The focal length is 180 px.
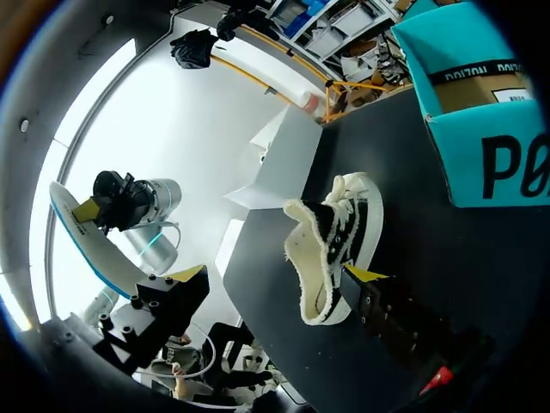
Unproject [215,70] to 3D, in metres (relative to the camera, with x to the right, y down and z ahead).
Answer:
(-0.675, -1.498, 1.517)

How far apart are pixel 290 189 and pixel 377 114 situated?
0.305 metres

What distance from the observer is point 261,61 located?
62.51 inches

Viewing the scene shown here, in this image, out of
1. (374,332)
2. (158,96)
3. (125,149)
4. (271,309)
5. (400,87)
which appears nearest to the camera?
(374,332)

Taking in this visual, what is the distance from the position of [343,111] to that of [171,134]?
5.946 ft

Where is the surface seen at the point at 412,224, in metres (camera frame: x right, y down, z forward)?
(0.193, 0.028, 0.203)

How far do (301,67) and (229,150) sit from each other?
4.358 feet

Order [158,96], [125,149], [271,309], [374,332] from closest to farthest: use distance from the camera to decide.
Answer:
[374,332]
[271,309]
[125,149]
[158,96]

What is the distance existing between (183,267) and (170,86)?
181.6 cm

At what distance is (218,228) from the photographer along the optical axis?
1.608 meters

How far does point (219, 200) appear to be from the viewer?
1611 millimetres

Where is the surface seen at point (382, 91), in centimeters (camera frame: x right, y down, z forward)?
(110.5, -117.3, 135.8)

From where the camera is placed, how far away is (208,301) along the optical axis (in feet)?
5.040

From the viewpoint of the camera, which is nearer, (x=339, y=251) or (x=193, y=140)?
(x=339, y=251)

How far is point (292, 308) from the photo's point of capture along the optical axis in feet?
1.099

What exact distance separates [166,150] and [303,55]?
6.185ft

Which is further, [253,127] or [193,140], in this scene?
[253,127]

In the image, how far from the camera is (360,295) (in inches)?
3.12

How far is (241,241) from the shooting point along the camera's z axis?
30.38 inches

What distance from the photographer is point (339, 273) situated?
0.211 metres

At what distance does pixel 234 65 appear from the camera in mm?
1084

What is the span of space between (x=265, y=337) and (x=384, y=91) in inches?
82.48

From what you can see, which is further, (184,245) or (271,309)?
(184,245)
